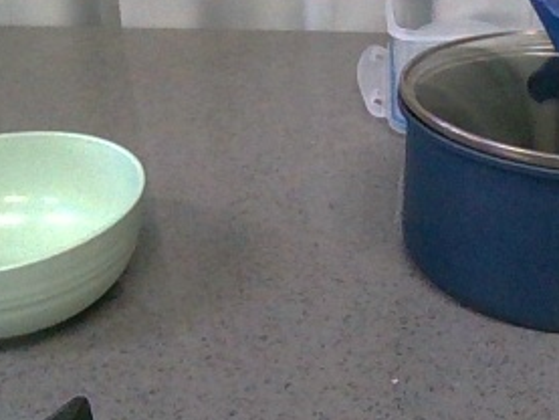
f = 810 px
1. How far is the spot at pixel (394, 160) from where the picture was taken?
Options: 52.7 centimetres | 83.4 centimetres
52.7 centimetres
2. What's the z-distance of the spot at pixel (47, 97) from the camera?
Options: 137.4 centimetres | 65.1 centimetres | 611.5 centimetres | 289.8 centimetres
65.1 centimetres
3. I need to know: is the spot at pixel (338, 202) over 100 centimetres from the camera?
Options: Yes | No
No
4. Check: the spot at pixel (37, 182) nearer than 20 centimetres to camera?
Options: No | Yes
No
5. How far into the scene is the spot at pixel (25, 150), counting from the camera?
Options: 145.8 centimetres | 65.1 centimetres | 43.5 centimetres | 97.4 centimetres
43.5 centimetres
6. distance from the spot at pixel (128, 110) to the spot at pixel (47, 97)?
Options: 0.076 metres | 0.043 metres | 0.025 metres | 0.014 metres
0.076 metres
